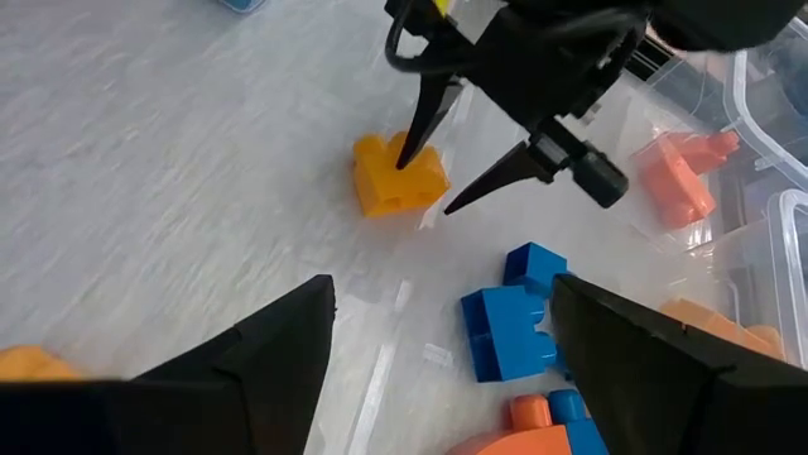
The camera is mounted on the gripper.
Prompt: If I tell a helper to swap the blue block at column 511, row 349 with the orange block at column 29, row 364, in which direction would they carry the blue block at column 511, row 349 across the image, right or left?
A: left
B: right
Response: A

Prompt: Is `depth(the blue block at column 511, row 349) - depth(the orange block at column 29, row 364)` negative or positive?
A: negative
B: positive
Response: B

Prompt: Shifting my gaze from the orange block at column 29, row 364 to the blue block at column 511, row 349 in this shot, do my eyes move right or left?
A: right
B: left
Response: A

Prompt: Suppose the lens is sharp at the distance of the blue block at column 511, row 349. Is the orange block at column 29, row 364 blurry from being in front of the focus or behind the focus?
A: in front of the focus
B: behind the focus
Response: A

